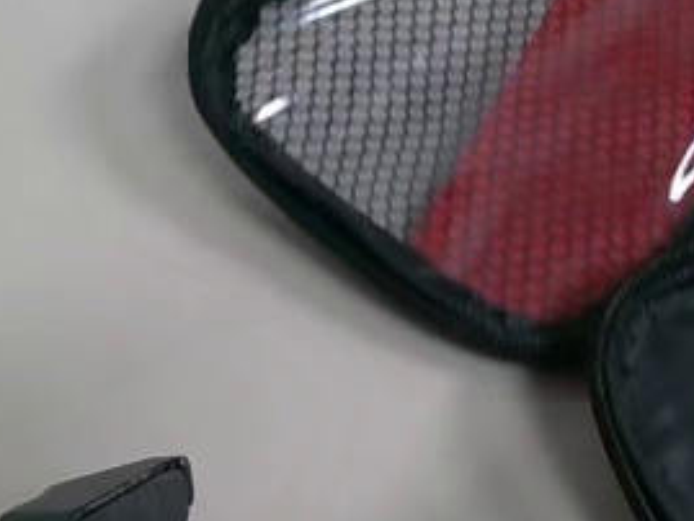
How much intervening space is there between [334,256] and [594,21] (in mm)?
76

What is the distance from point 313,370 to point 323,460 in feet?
0.062

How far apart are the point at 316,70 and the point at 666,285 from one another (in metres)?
0.081

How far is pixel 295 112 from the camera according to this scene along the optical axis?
205mm

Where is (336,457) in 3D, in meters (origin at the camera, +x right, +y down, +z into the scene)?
(-0.002, 0.033, 0.167)

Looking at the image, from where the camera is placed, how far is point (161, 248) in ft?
0.643

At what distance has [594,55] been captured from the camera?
213 millimetres

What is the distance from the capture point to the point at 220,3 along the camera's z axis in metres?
0.207

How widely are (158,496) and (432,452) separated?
0.080 m

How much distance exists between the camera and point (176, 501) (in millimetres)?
101

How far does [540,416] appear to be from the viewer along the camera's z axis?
0.575ft

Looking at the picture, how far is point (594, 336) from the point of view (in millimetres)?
173

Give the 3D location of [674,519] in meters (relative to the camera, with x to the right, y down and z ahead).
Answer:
(0.051, 0.040, 0.153)

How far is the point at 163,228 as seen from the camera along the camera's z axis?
0.655ft

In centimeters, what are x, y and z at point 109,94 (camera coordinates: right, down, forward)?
(-4.9, -3.4, 22.5)

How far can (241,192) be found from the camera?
20.8 cm

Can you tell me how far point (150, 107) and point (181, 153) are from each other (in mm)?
16
